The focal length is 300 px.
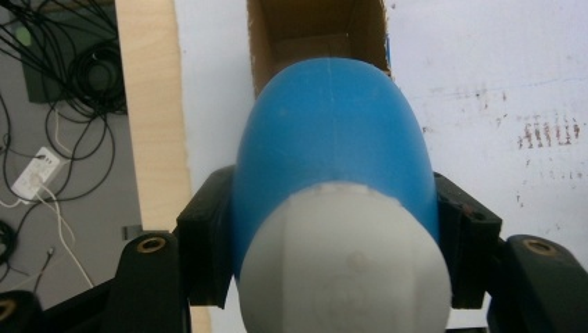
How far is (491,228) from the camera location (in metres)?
0.068

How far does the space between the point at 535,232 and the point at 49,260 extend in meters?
1.518

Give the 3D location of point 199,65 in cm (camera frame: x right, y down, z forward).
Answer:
(-12.6, -13.3, 39.6)

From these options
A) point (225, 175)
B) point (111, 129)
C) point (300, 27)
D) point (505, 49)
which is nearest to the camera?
point (225, 175)

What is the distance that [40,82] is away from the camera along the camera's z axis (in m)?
1.109

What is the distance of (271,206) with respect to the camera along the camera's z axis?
66 millimetres

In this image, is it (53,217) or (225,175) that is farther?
(53,217)

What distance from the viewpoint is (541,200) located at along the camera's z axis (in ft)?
1.215

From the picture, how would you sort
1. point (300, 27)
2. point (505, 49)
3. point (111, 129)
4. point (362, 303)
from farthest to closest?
point (111, 129) → point (505, 49) → point (300, 27) → point (362, 303)

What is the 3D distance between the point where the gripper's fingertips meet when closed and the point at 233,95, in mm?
310

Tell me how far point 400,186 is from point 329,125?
0.068 ft

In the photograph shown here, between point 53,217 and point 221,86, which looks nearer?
point 221,86

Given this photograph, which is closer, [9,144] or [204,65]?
[204,65]

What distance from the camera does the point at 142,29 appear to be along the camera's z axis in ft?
1.345

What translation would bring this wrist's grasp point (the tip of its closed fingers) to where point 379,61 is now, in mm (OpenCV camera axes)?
(58, -91, 124)

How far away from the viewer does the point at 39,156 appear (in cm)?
114.3

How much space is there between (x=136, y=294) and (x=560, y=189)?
476mm

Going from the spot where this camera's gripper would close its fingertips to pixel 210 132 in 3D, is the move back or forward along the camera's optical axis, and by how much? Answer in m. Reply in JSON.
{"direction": "forward", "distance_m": 0.285}

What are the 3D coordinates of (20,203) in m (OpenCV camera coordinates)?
(-1.066, 0.141, 1.161)

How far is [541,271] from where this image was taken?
0.188ft

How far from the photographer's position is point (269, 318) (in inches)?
2.10

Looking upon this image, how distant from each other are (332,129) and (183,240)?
4.2 centimetres

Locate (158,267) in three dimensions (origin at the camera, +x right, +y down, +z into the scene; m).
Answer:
(-0.027, 0.020, 0.060)

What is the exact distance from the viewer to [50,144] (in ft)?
3.732

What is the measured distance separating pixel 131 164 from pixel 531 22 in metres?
1.185

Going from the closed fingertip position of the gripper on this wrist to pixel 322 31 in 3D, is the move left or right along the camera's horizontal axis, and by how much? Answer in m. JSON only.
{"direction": "right", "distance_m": 0.024}
